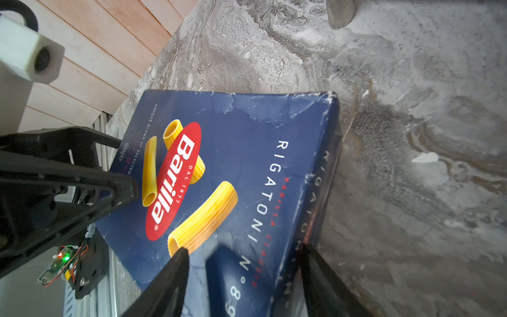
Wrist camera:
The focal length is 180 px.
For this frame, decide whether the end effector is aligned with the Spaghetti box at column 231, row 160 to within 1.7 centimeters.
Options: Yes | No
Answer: No
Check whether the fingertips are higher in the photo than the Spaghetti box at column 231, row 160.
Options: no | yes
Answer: no
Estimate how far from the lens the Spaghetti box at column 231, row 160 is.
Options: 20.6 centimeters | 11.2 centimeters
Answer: 11.2 centimeters
